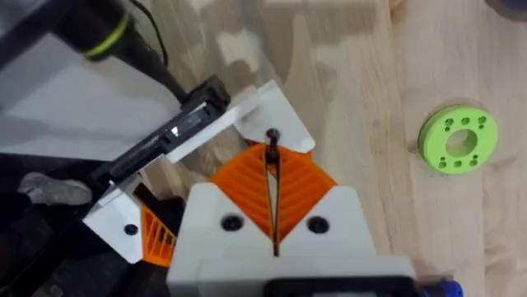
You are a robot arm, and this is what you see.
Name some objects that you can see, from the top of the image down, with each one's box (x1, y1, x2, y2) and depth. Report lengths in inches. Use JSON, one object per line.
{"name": "green plastic ring", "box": [418, 105, 498, 174], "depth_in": 14.5}
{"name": "gray shoe", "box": [17, 172, 91, 205], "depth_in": 50.6}
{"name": "dark round object", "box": [221, 214, 244, 232], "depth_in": 3.9}
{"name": "dark round object", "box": [307, 216, 329, 234], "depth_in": 3.8}
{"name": "dark round object", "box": [124, 224, 138, 236], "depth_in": 8.5}

